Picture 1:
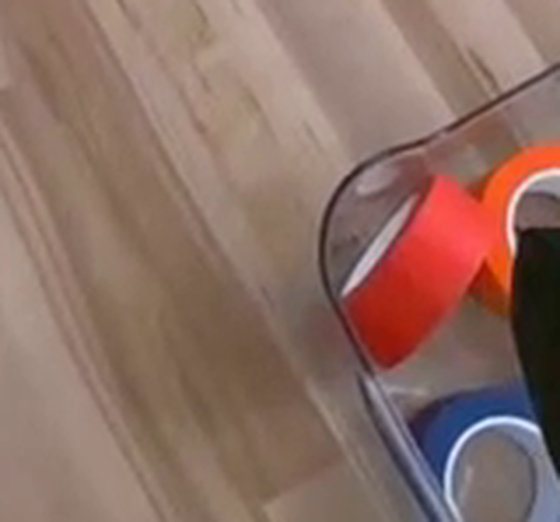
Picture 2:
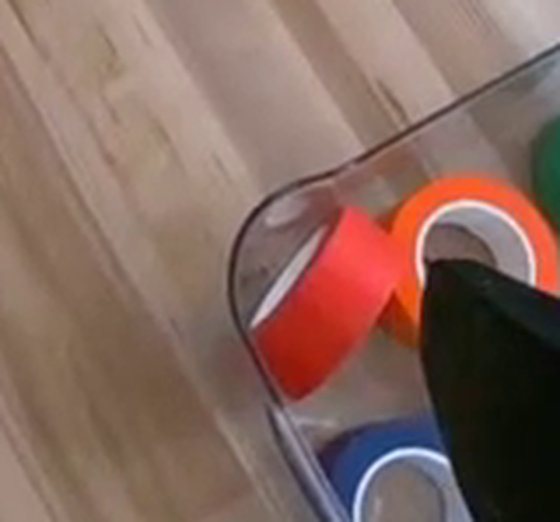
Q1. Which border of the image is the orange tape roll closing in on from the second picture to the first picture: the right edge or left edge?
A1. Right edge.

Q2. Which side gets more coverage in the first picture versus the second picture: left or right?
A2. Left.

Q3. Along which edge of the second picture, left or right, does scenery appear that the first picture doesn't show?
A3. Right.

